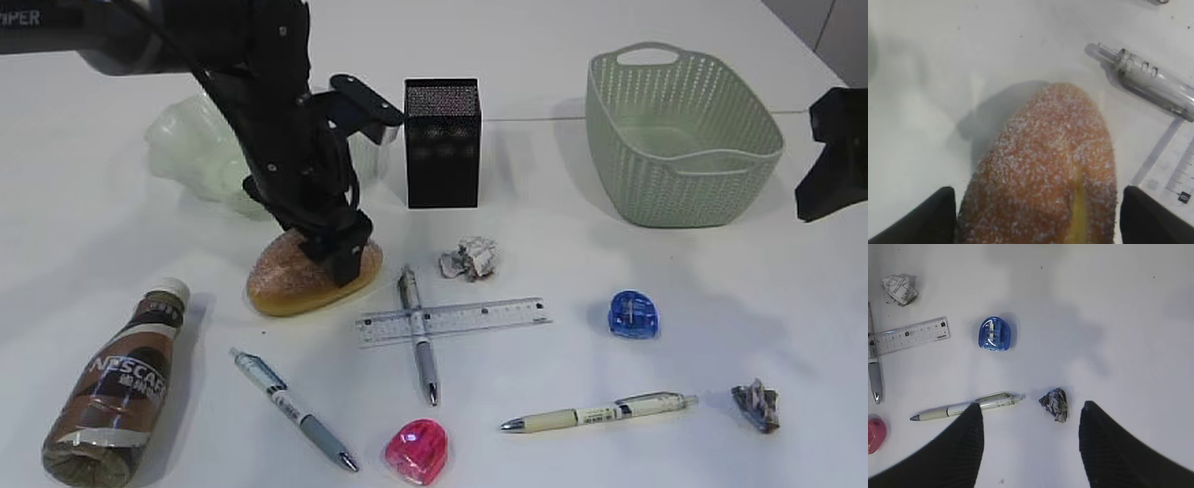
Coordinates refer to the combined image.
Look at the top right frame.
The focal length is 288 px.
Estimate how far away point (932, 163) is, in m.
0.16
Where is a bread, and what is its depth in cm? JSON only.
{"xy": [1041, 188], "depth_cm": 9.7}
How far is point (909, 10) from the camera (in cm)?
14.7
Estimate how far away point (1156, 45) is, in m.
0.14
